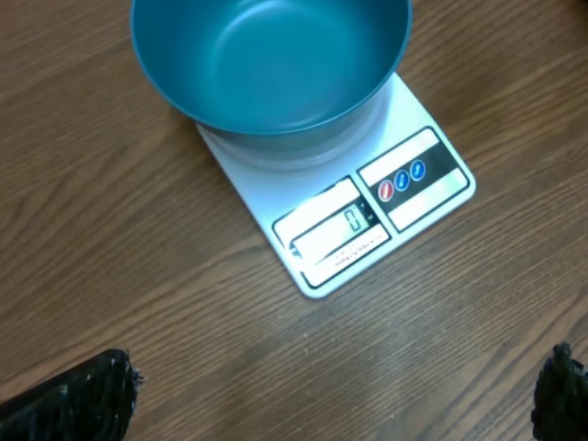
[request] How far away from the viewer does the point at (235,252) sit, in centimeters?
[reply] It's about 32.7 cm away.
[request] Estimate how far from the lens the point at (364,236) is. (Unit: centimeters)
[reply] It's about 30.4 cm away.
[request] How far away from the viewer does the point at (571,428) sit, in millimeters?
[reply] Approximately 80 mm.
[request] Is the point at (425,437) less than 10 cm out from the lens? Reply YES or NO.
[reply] NO
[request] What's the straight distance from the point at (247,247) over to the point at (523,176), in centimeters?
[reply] approx 22.3 cm
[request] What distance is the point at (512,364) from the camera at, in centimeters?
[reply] Close to 28.4 cm.
